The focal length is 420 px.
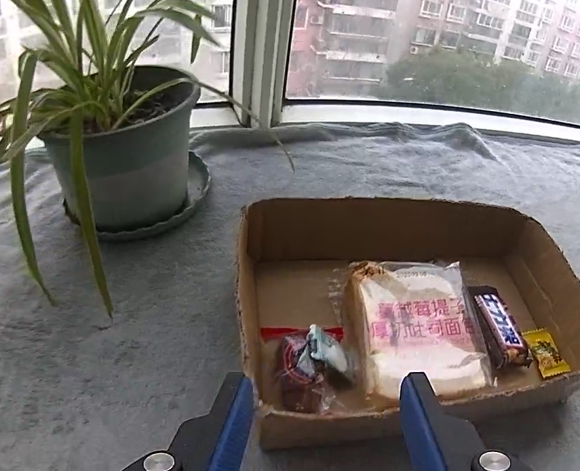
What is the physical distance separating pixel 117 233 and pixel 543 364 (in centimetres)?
37.2

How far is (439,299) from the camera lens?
27.5 centimetres

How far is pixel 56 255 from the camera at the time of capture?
1.119ft

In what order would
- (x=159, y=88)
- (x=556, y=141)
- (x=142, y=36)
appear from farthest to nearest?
1. (x=556, y=141)
2. (x=142, y=36)
3. (x=159, y=88)

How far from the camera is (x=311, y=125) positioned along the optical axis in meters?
0.519

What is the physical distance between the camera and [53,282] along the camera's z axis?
0.317m

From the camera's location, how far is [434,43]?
1.717ft

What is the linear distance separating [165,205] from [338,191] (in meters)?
0.180

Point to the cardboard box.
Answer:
(403,425)

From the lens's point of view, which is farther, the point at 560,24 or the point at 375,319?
the point at 560,24

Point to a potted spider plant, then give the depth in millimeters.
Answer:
[118,151], 292 millimeters

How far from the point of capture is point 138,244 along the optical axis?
35.8 centimetres

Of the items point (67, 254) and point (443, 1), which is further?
point (443, 1)

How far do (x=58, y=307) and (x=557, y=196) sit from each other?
602mm

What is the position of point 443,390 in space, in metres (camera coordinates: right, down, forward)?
(0.093, 0.094, 0.229)

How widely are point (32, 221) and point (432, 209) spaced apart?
1.269 feet

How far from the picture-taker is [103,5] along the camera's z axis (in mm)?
403

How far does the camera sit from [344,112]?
1.810 feet

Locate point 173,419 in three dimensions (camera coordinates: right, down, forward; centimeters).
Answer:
(-7.8, 11.6, 24.4)
